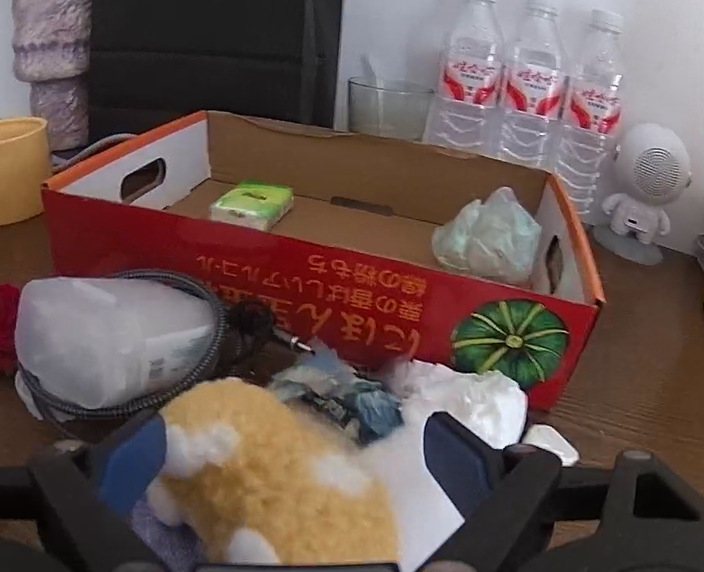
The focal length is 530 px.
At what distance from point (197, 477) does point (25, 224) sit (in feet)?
1.17

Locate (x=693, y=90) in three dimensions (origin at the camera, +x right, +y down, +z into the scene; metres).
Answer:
(0.375, -0.209, 0.456)

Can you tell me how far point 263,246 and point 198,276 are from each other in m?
0.05

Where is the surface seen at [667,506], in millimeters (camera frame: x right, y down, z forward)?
(56, 37, 74)

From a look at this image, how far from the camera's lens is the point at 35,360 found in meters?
0.20

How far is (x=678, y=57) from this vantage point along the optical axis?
17.54 inches

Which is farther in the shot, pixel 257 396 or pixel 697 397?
pixel 697 397

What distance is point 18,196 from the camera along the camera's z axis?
391 mm

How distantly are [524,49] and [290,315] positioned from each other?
0.36 meters

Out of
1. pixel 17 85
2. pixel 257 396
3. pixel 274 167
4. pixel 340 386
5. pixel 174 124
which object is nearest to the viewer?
pixel 257 396

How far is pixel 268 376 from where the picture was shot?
0.27 metres

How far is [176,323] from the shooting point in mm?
223

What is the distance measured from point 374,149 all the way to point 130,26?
0.29 meters

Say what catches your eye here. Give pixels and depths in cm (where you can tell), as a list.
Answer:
- vase [52,31]: 49.0 cm
- red cardboard box [223,281]
- green tissue packet [251,202]: 42.3 cm
- yellow-and-white plush toy [294,494]: 14.4 cm
- pale green crumpled wad [485,238]: 36.2 cm

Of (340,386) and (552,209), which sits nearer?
(340,386)

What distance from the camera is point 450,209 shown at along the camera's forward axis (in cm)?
47.1

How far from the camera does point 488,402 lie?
0.767 ft

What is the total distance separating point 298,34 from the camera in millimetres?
433
